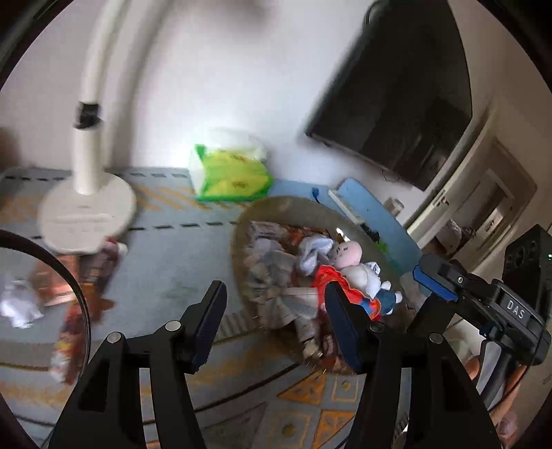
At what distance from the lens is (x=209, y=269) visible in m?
0.250

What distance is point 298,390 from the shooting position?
182 mm

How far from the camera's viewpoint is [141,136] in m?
0.270

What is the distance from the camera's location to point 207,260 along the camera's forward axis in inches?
10.17

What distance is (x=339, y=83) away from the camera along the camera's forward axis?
25.9 centimetres

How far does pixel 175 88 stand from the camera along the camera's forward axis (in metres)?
0.241

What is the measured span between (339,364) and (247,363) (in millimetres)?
93

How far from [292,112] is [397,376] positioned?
42.7cm

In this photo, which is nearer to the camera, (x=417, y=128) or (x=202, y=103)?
(x=202, y=103)

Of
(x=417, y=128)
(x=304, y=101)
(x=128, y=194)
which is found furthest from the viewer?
(x=417, y=128)

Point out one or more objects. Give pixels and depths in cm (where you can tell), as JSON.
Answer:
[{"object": "green tissue pack", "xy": [231, 176], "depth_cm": 31.8}, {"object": "packet", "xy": [331, 279]}, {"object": "white desk lamp", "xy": [86, 210]}, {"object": "plaid cloth bow", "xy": [279, 293], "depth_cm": 18.9}, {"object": "round woven basket", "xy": [241, 235], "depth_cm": 22.7}]

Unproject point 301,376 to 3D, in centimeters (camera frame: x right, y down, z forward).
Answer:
(3.1, 16.4, 19.7)

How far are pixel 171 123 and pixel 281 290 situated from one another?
299 millimetres

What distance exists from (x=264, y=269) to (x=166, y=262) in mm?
122

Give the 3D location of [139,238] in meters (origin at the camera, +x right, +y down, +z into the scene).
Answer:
(-0.168, 0.010, 0.229)

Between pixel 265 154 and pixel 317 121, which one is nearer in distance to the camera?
pixel 317 121

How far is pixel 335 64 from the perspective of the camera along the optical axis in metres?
0.312

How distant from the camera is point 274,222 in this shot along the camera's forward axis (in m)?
0.284
